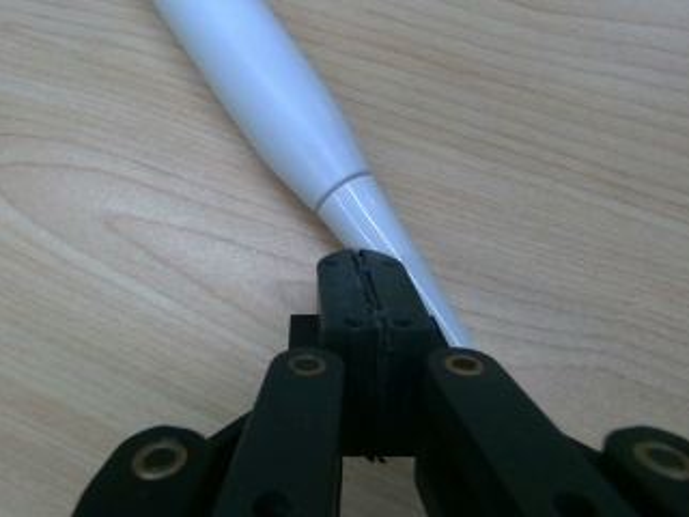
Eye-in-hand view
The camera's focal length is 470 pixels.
(1) What's the range from the camera to the spot at (582, 192) (cm)? Leave out the unit.
Solution: 12.9
(2) Find the distance between the spot at (367, 192) and the camera. Measure in cm. Leave out the unit.
Solution: 9.5
(3) Tell me if the spot at (97, 188) is beyond 8.2 cm from the camera. True or false?
Solution: True
(4) Give me the depth of the spot at (468, 436). Measure in cm. Leave out the unit.
Solution: 5.8
(5) how far away is the spot at (218, 302) from the camera in this shot
Measure in cm. Leave out the unit.
Solution: 11.7
(6) Compared to the spot at (173, 399), how much farther from the lens is the spot at (459, 130) (cm)? Leave out the unit.
Solution: 2.2
